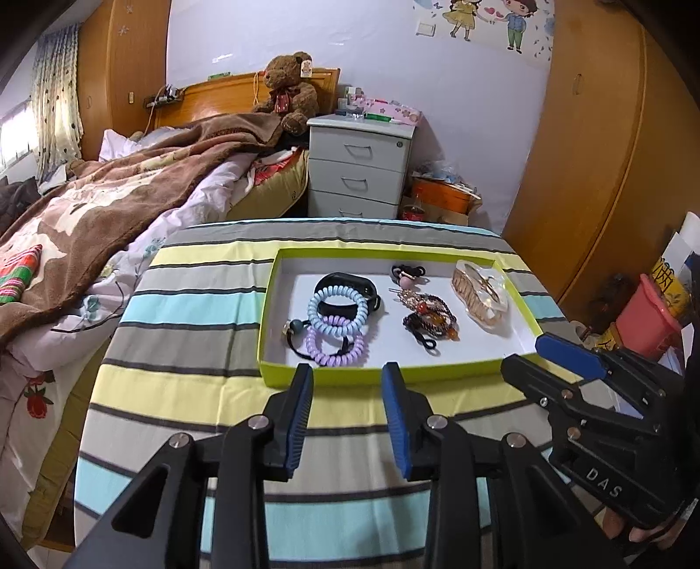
Estimate, in the real 3D scene, the distance from the spot at pixel (379, 173) to the spot at pixel (448, 365).
36.0 in
Any idea how far the spot at pixel (178, 360) is from the spot at pixel (421, 324)?
9.2 in
Distance of the spot at pixel (474, 213) relative to the spot at pixel (384, 106)?
30.3 in
